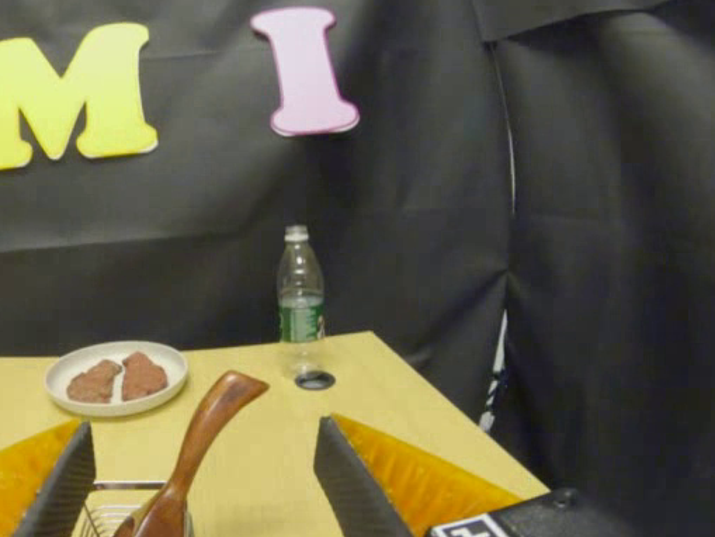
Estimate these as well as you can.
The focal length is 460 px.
Input: Is pixel (x=151, y=272) further away from the camera than pixel (x=374, y=159)? Yes or no?
Output: no
Input: Okay, pixel (x=261, y=437) versus pixel (x=488, y=336): which one's closer to the camera?
Output: pixel (x=261, y=437)
Input: Compute the norm of the vector from pixel (x=339, y=322) to pixel (x=162, y=51). Use centimetres. Round it.
Output: 68
